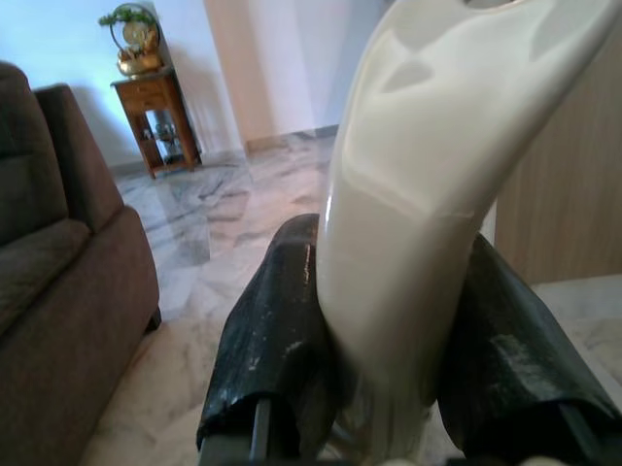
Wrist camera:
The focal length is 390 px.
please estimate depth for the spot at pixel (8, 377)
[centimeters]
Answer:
I'd say 80.8cm.
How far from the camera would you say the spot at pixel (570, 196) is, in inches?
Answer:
I'd say 42.9in.
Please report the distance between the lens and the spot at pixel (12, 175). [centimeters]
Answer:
Its depth is about 89.7cm.
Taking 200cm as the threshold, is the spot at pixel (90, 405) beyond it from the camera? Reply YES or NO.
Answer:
NO.
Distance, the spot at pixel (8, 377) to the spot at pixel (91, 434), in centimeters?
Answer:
Somewhere around 26.3cm.
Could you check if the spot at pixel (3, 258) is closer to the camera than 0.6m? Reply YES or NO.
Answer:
NO.
